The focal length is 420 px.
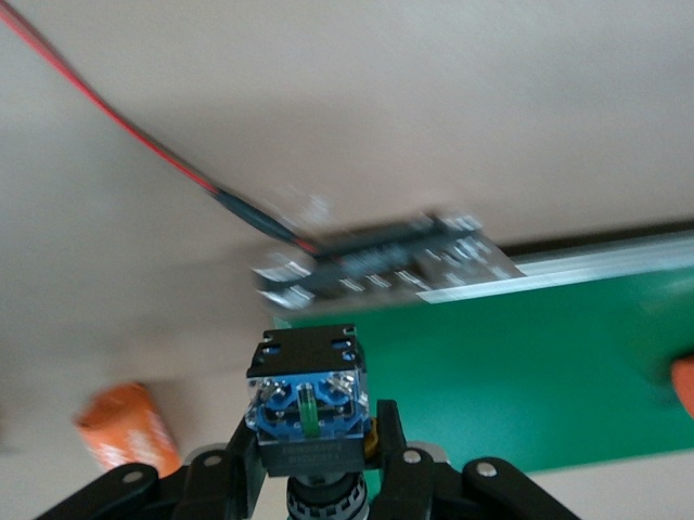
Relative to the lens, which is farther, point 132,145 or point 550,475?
point 550,475

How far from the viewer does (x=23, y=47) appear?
21.4 centimetres

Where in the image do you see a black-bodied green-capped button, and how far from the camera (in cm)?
[307, 401], 12.4 cm

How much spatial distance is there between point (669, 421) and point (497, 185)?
0.187m

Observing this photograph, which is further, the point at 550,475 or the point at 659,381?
the point at 550,475

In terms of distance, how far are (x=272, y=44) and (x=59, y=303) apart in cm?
21.7

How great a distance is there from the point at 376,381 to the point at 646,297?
15.4cm

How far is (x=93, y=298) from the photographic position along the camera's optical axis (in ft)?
0.914

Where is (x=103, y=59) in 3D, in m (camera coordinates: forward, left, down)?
(0.219, 0.130, -0.108)

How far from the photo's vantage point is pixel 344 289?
0.222m

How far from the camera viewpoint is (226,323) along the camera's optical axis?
0.968 feet

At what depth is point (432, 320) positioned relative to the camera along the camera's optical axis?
22.3cm

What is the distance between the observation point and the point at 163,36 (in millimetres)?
217

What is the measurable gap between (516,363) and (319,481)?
0.150 meters

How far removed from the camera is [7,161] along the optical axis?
23.7cm

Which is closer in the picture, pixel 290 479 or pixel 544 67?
pixel 290 479

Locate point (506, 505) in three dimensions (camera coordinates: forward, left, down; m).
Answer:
(0.094, -0.035, 0.054)

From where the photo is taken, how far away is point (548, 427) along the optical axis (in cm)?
26.2
